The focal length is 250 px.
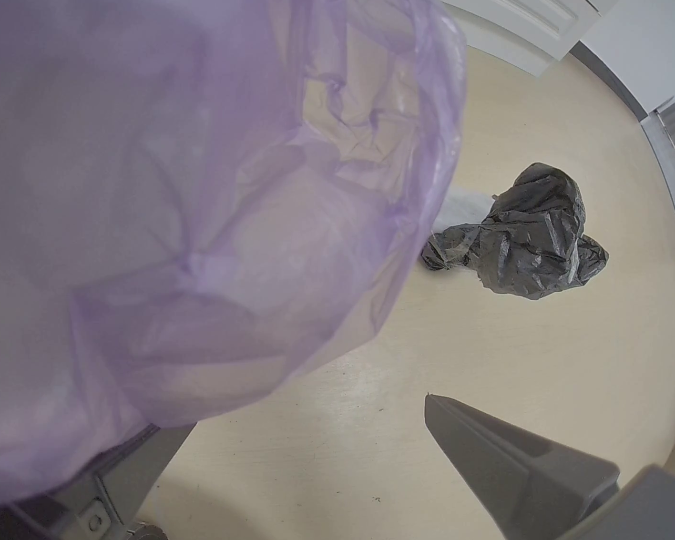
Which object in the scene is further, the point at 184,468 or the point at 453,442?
the point at 184,468

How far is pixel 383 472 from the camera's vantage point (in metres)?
0.217

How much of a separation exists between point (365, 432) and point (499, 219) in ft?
0.742

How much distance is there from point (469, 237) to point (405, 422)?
193 mm

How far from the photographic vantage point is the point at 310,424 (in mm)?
214

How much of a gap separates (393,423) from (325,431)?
7.2 cm

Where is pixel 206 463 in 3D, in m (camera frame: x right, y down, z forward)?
(-0.124, 0.192, 0.181)

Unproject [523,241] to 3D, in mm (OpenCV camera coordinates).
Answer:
(130, -20, 153)

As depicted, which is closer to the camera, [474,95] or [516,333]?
[516,333]

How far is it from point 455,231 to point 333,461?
249 mm

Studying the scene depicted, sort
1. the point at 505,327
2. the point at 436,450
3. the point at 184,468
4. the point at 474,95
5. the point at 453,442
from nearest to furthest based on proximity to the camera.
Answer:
the point at 453,442 → the point at 184,468 → the point at 436,450 → the point at 505,327 → the point at 474,95

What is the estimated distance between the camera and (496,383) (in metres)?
0.263

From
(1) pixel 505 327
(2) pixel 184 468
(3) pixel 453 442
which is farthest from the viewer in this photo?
(1) pixel 505 327

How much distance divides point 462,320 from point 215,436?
0.288 metres

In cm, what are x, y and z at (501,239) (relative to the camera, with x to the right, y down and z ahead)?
(12.3, -2.3, 16.9)

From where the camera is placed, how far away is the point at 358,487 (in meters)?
0.208

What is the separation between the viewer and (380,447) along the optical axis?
222 mm

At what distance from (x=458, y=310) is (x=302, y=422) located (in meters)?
0.206

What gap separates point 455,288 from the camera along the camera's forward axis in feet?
0.898

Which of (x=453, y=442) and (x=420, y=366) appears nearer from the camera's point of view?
(x=453, y=442)

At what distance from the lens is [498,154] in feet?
1.096

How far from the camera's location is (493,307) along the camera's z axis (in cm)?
28.0

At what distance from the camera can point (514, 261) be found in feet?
0.536
